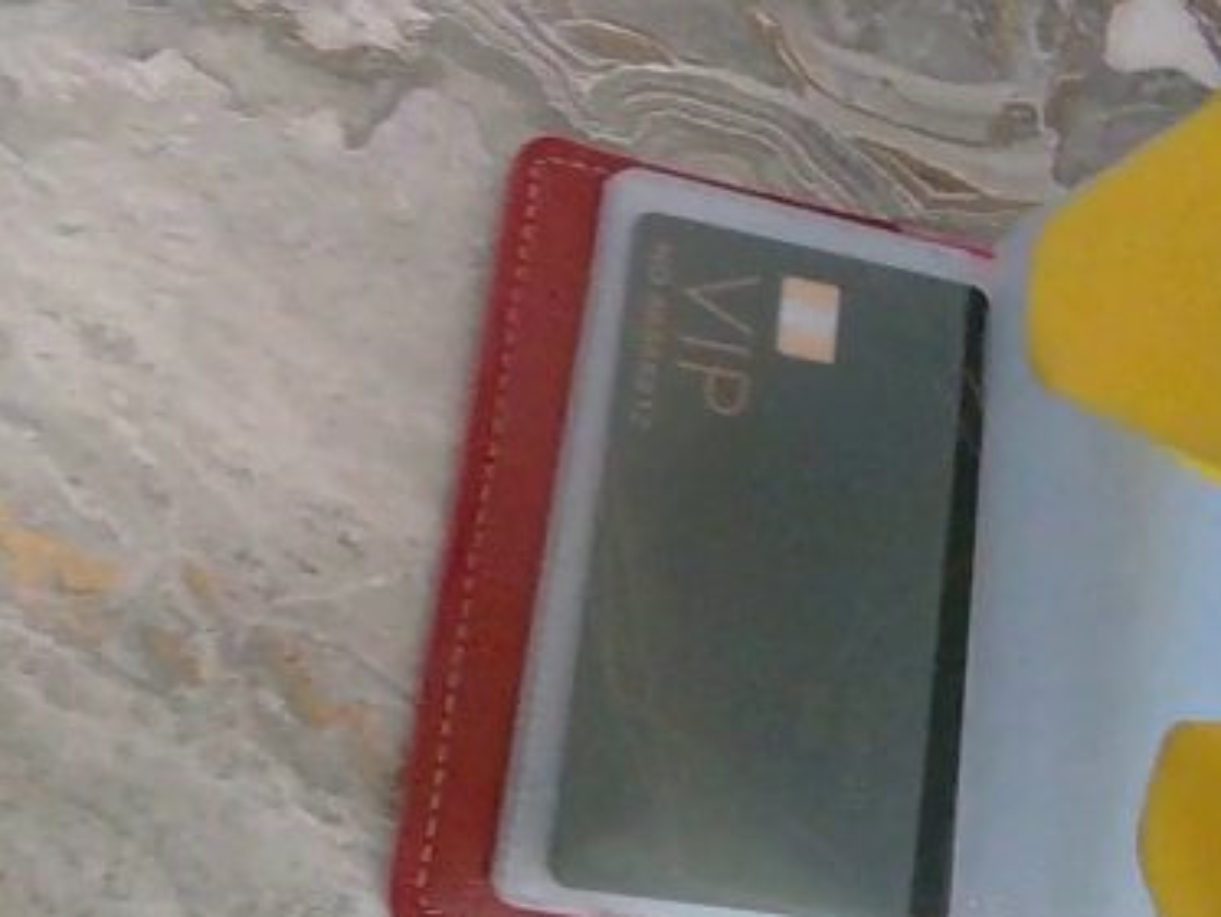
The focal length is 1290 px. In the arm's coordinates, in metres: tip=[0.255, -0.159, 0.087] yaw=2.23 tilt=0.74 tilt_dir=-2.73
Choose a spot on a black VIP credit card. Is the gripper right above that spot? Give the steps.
Black VIP credit card: pixel (764, 735)
Spot straight below the gripper: (374, 741)
Gap right in the image ≈ 0.048 m
Gap up in the image ≈ 0.000 m
Image right, in the arm's axes = (cos(yaw), sin(yaw)) = (cos(2.23), sin(2.23)) = (-0.612, 0.790)
Image up, in the arm's axes = (-sin(yaw), cos(yaw)) = (-0.790, -0.612)
Move = gap right · image right + gap up · image up = 0.048 · (-0.612, 0.790) + 0.000 · (-0.790, -0.612) = (-0.029, 0.038) m
Goal = tip + move = (0.255, -0.159) + (-0.029, 0.038) = (0.226, -0.121) m
Length of the move = √((-0.029)² + 0.038²) = 0.048 m
Lined up (within 0.02 m)? 0.048 ≥ 0.02, so no
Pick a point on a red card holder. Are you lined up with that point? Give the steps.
Red card holder: pixel (443, 892)
Spot straight below the gripper: (374, 741)
Gap right in the image ≈ 0.009 m
Gap up in the image ≈ -0.017 m
Image right, in the arm's axes = (cos(yaw), sin(yaw)) = (cos(2.23), sin(2.23)) = (-0.612, 0.790)
Image up, in the arm's axes = (-sin(yaw), cos(yaw)) = (-0.790, -0.612)
Move = gap right · image right + gap up · image up = 0.009 · (-0.612, 0.790) + (-0.017) · (-0.790, -0.612) = (0.008, 0.018) m
Goal = tip + move = (0.255, -0.159) + (0.008, 0.018) = (0.263, -0.141) m
Length of the move = √(0.008² + 0.018²) = 0.01970 m
Lined up (within 0.02 m)? 0.01970 < 0.02, so yes
